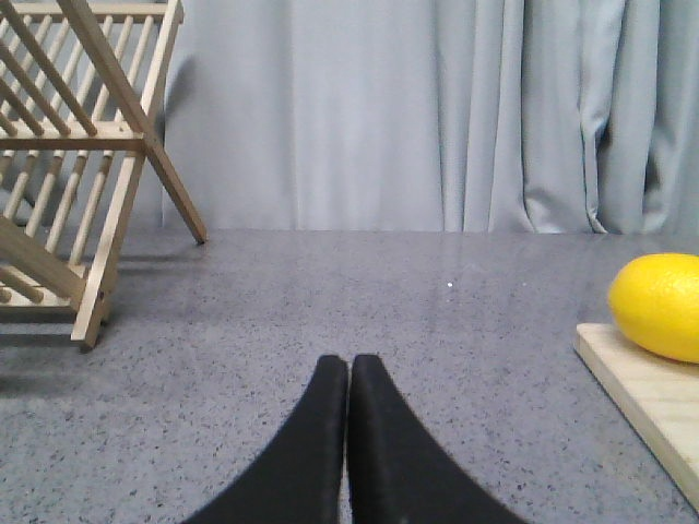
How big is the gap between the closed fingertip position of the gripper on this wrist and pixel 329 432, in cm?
3.5

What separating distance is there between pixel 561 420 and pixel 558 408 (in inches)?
0.45

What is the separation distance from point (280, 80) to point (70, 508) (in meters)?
0.53

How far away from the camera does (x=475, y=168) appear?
2.242 feet

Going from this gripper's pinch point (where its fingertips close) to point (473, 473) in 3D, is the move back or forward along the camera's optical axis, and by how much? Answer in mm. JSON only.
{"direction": "forward", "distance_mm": 150}

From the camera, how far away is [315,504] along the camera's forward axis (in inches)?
2.52

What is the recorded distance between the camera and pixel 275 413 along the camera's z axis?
316mm

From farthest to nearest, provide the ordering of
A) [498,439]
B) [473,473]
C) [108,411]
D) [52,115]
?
[52,115], [108,411], [498,439], [473,473]

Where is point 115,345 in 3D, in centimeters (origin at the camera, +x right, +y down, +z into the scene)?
(-17.3, 7.8, 40.0)

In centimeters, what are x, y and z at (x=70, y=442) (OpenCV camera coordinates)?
(-15.0, 10.8, 29.1)

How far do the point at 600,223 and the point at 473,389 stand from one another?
17.68 inches

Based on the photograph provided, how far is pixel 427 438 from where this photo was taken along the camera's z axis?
0.267ft

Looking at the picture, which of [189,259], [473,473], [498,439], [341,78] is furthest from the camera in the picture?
[341,78]

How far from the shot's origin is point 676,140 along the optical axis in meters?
0.66

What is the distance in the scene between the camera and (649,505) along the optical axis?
0.25m

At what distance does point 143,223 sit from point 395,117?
1.180 ft

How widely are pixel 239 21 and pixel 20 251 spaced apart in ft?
1.38

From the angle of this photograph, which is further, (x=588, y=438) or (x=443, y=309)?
(x=443, y=309)

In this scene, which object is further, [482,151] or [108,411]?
[482,151]

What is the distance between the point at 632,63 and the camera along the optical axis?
629 millimetres

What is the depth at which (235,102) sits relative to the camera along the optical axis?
2.193 feet

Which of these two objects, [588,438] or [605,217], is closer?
[588,438]

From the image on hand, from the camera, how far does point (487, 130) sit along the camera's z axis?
0.67m

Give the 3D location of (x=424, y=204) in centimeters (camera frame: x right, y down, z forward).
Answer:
(9.7, -4.7, 70.4)

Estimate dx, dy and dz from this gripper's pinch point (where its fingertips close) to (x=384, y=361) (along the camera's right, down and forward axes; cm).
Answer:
(2.5, 5.1, 25.7)

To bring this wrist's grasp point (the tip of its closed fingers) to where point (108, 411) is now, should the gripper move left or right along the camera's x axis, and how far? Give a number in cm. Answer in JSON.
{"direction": "left", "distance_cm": 14.2}

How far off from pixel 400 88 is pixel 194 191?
0.29m
